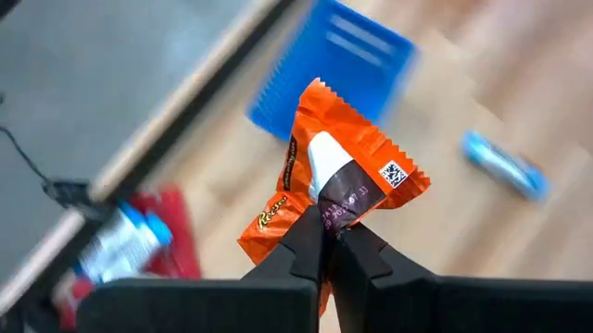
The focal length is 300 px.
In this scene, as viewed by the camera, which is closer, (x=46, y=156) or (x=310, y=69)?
(x=310, y=69)

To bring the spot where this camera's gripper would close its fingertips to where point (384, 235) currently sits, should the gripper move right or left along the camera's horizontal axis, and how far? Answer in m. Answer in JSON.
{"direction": "right", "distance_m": 0.085}

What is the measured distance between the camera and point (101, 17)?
127.2cm

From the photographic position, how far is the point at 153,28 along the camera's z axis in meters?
1.272

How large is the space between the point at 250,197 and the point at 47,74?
1.400m

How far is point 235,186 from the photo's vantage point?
0.336 metres

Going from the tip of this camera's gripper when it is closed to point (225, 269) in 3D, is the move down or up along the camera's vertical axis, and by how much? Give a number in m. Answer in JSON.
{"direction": "down", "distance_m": 0.090}

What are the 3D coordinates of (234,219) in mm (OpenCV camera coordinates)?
(-70, 56, 332)

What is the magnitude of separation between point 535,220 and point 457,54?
0.215 metres

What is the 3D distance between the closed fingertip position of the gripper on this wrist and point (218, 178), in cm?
24.8

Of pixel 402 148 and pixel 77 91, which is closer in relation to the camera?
pixel 402 148

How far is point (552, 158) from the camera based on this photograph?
0.349m

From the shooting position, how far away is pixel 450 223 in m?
0.337

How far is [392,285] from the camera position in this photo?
0.055 metres

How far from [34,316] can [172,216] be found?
162mm

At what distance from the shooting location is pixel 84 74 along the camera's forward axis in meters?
1.237

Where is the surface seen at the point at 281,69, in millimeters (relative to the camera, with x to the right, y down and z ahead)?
(-17, -101, 305)

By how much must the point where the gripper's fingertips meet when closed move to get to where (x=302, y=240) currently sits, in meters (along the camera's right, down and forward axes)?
(-0.009, -0.001, -0.033)

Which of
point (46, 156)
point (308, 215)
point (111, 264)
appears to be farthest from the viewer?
point (46, 156)

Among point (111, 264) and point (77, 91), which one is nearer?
point (111, 264)

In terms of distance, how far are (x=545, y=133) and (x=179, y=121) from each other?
426 millimetres

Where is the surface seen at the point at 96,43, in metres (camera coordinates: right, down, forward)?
(-0.853, -0.534, 1.256)

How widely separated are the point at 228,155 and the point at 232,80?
0.293 feet

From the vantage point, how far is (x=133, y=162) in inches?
12.76

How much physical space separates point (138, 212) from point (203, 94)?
147 millimetres

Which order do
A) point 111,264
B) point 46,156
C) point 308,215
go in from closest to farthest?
1. point 308,215
2. point 111,264
3. point 46,156

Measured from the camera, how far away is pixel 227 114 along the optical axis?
34.5 centimetres
